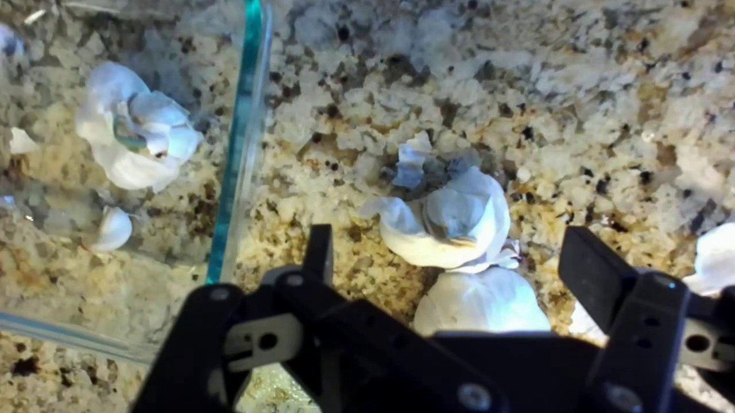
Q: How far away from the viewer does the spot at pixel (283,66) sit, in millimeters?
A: 209 millimeters
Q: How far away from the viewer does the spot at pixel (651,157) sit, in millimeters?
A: 198 millimeters
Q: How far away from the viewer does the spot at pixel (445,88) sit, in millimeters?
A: 203 millimeters
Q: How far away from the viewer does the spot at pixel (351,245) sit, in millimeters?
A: 218 millimeters
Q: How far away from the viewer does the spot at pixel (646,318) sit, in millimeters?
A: 93 millimeters
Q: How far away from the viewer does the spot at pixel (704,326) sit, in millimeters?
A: 112 millimeters
